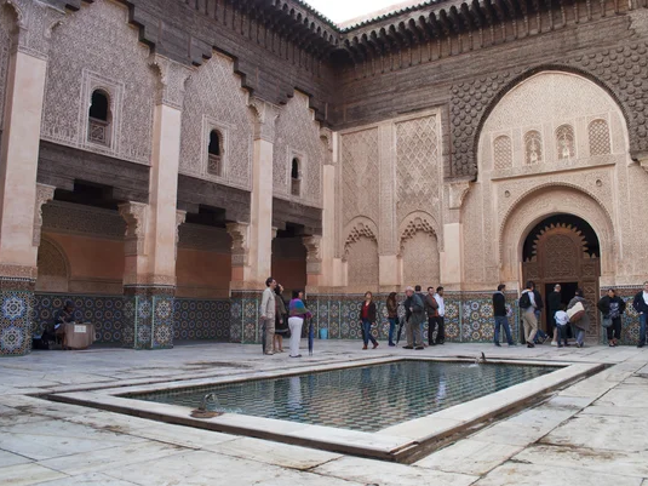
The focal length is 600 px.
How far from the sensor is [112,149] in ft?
28.2

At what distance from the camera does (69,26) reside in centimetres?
817

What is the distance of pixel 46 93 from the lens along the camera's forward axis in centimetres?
780

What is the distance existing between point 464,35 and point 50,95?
7.50m

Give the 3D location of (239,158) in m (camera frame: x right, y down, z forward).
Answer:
(-1.50, -1.50, 10.69)

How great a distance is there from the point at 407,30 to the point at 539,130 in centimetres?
329

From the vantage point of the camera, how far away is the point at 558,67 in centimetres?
1053

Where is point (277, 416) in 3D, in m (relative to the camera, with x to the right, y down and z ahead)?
(-0.25, 0.93, 3.23)

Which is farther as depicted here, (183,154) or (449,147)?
(449,147)

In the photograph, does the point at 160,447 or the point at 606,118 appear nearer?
the point at 160,447

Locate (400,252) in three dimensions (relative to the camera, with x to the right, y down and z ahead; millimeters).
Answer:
(1513, 192, 11935)

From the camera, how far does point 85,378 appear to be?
4701mm

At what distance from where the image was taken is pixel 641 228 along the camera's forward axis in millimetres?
9566

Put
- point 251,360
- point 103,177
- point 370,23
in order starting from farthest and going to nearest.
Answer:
point 370,23, point 103,177, point 251,360

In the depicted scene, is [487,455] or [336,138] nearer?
[487,455]

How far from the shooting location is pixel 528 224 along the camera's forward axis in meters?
10.8

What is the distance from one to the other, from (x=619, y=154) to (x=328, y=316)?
6.13m

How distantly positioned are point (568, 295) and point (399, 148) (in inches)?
168

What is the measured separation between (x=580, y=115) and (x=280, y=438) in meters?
9.53

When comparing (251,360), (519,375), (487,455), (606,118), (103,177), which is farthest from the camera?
(606,118)

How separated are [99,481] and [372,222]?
10.6 metres

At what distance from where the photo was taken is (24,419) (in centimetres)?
300

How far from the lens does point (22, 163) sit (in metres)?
7.39
